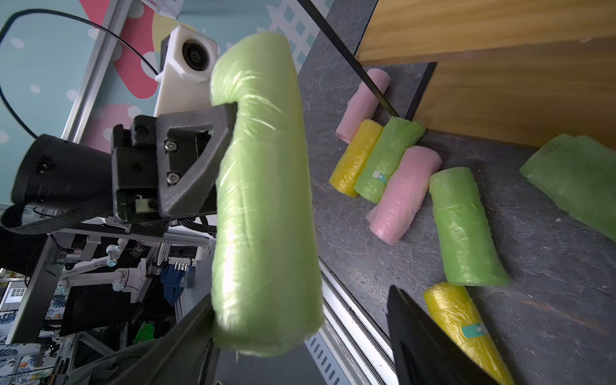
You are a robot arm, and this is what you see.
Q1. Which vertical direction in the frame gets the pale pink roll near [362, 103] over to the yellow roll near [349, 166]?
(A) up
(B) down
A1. B

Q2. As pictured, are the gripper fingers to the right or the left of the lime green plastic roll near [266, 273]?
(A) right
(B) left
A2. A

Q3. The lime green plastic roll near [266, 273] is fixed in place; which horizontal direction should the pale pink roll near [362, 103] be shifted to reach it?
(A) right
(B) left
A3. B

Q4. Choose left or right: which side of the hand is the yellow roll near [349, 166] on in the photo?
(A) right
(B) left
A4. A

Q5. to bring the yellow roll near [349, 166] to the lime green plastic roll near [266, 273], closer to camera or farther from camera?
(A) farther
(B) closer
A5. B

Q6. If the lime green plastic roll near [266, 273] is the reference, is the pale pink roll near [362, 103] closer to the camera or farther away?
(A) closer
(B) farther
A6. B

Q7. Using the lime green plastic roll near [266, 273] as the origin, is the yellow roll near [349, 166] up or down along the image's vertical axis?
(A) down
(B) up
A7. B

